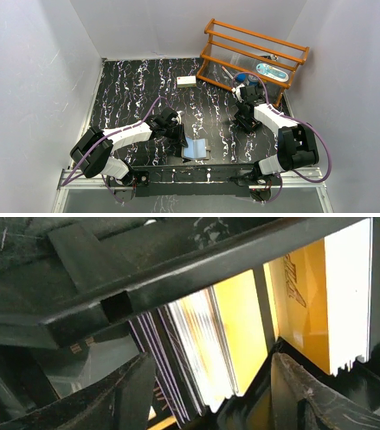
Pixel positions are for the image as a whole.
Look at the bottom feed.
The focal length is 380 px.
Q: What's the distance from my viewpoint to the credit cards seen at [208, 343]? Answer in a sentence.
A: I'd say 6.9 inches.
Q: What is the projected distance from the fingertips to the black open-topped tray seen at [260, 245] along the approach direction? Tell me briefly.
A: Something like 0.3 inches.
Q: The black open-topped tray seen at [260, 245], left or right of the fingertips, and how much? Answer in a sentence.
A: My estimate is 0.7 inches right.
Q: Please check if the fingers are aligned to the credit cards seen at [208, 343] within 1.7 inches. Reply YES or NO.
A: YES.
